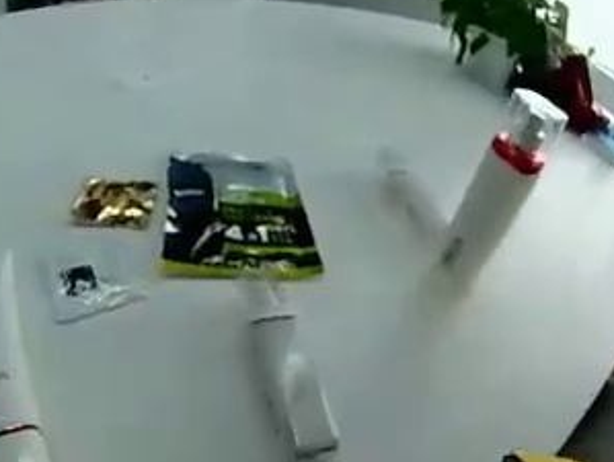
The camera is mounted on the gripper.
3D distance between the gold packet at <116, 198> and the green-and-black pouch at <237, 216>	4.0 in
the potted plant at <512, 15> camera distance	32.6 in
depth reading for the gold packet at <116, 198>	13.1 in
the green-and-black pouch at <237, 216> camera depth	13.7 in
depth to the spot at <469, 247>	12.9 in
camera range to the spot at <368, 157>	19.1 in
